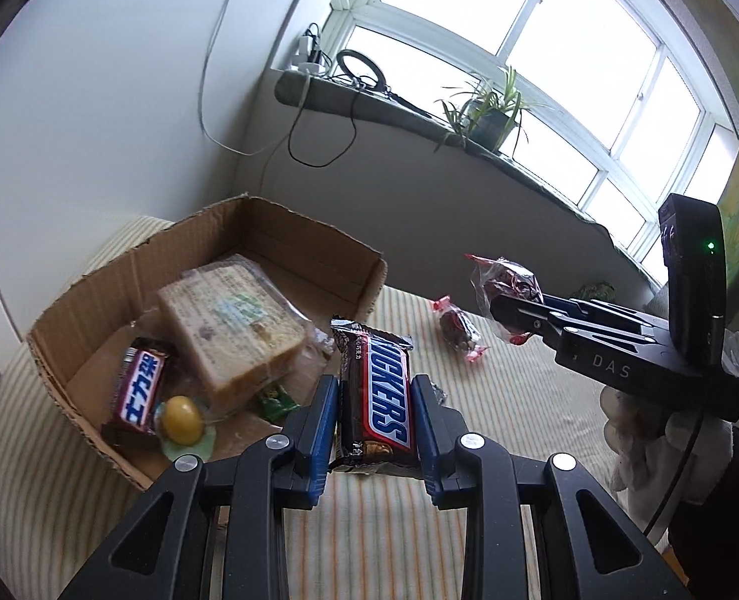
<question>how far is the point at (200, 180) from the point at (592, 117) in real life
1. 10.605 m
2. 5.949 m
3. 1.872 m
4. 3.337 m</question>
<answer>3. 1.872 m</answer>
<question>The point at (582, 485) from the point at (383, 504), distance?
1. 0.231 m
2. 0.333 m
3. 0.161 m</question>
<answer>3. 0.161 m</answer>
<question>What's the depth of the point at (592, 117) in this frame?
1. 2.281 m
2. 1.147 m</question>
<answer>2. 1.147 m</answer>
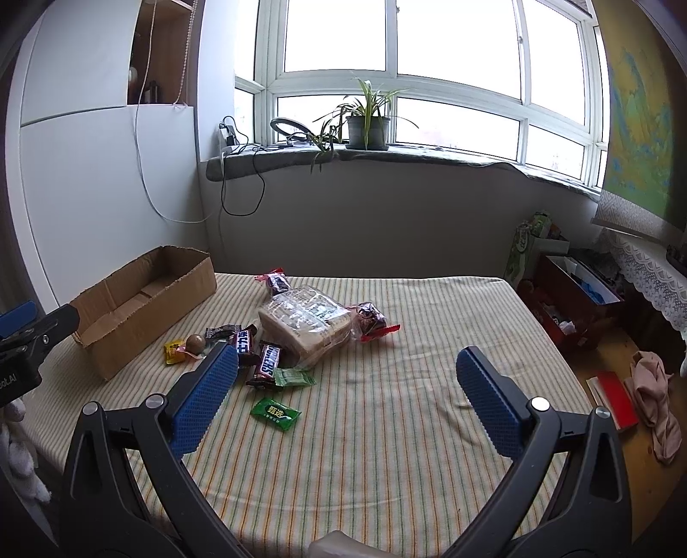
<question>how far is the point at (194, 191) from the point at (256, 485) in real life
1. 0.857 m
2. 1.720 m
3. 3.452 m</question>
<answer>1. 0.857 m</answer>
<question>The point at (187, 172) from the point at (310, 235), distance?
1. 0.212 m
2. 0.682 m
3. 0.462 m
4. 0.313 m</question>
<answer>3. 0.462 m</answer>
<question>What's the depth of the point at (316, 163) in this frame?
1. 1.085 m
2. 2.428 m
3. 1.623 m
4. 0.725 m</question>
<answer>4. 0.725 m</answer>
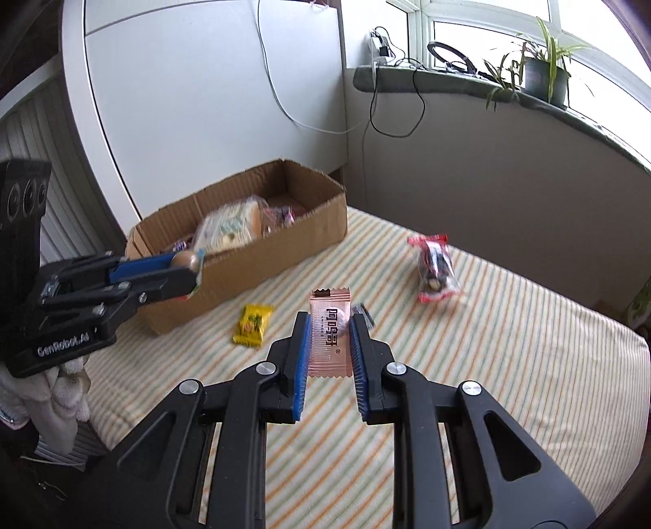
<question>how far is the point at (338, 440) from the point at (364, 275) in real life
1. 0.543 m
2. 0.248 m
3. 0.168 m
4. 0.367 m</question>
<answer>3. 0.168 m</answer>
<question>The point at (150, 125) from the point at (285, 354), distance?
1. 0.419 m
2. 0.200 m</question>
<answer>1. 0.419 m</answer>
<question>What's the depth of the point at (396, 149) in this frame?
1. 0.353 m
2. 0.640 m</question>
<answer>2. 0.640 m</answer>
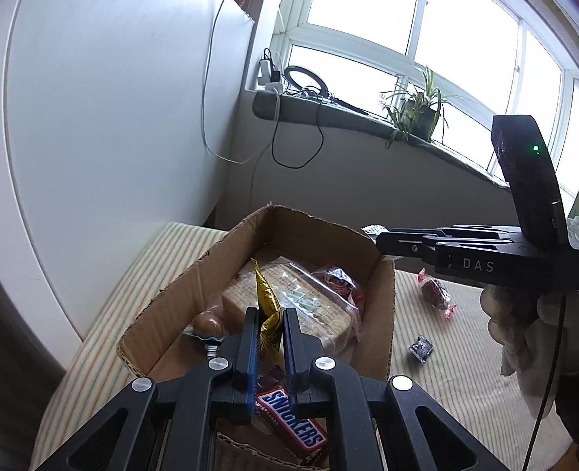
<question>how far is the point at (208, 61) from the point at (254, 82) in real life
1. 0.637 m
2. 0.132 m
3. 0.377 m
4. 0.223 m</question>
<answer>3. 0.377 m</answer>
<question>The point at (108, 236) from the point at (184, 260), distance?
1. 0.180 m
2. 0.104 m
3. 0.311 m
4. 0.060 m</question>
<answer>2. 0.104 m</answer>
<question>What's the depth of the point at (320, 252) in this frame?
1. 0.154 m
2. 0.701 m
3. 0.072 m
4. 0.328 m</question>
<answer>4. 0.328 m</answer>
